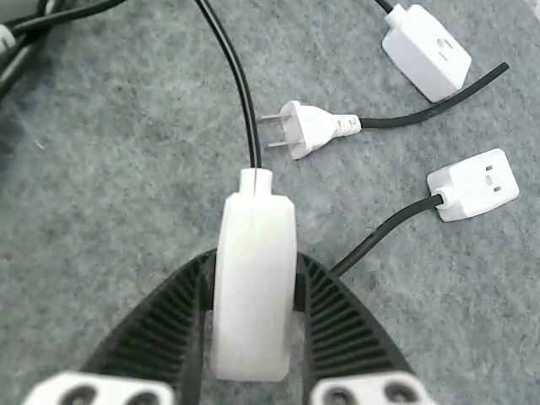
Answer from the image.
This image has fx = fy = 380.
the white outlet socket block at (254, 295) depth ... 11.3cm
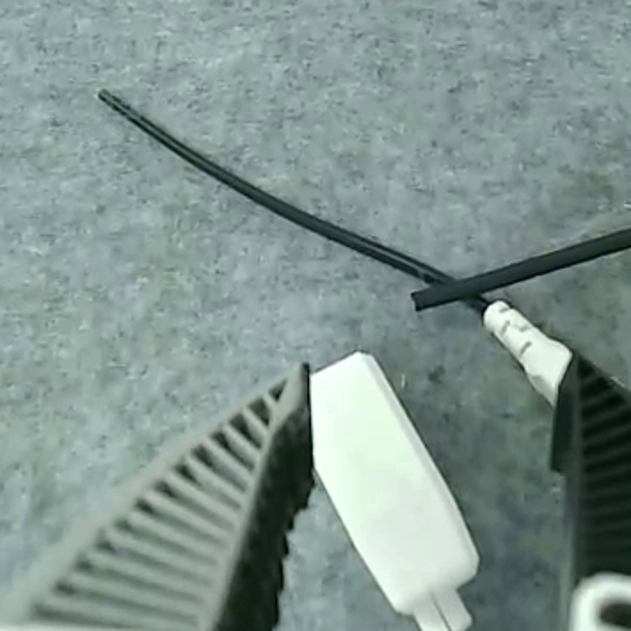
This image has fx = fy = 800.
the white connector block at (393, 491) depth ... 15.7cm
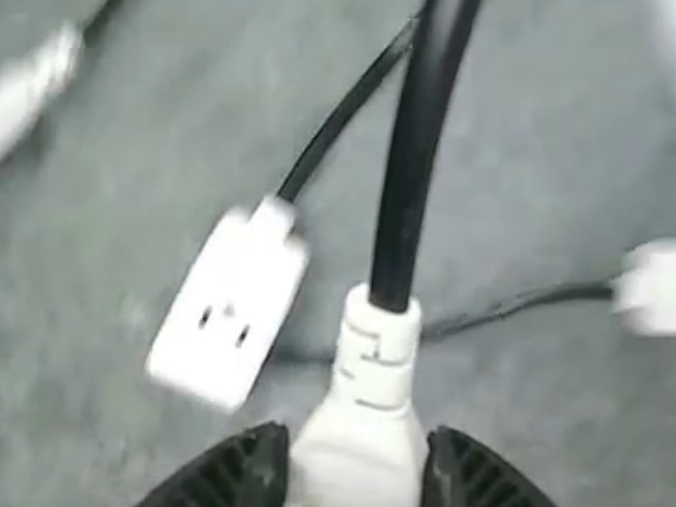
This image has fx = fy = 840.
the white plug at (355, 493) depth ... 12.6cm
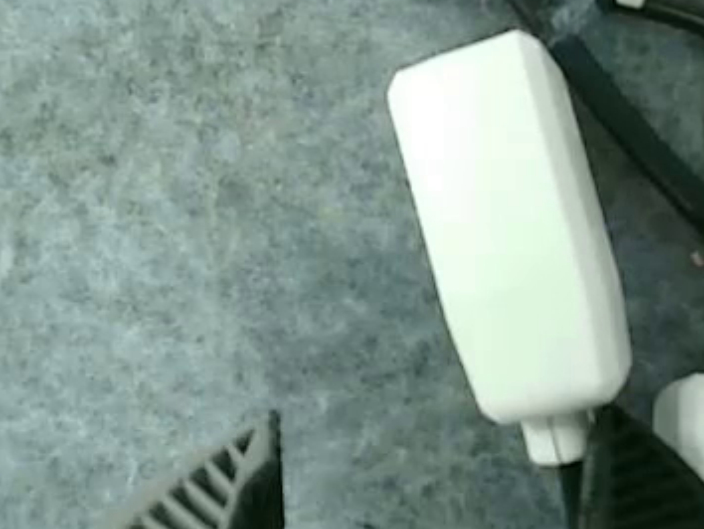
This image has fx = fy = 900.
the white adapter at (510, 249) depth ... 11.6cm
